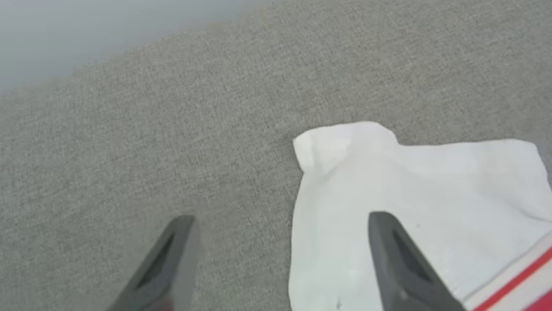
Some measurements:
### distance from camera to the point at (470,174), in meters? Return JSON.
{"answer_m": 0.22}

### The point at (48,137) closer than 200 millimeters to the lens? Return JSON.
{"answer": false}

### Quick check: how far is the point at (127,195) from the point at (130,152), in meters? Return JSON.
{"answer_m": 0.03}

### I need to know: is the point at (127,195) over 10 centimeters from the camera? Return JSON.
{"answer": true}

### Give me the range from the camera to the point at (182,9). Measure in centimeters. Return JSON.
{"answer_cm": 38}

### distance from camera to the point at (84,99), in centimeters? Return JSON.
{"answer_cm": 27}

